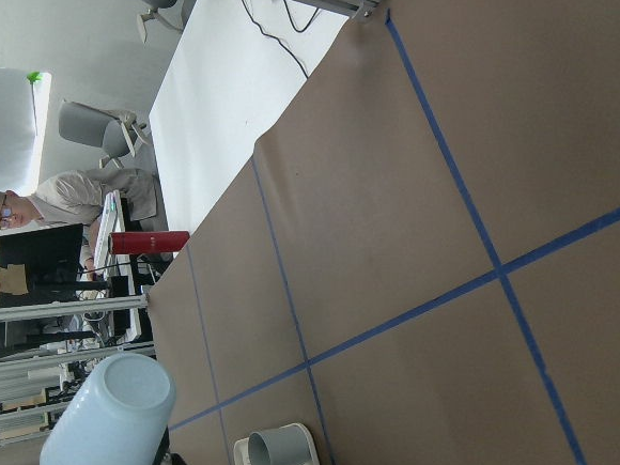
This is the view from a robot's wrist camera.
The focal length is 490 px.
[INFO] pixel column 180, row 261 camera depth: 128.6 cm
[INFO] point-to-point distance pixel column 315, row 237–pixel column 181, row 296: 64.1 cm
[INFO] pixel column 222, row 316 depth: 107.1 cm
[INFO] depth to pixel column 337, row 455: 73.9 cm
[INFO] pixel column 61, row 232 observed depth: 210.5 cm
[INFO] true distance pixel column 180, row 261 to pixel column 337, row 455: 71.3 cm
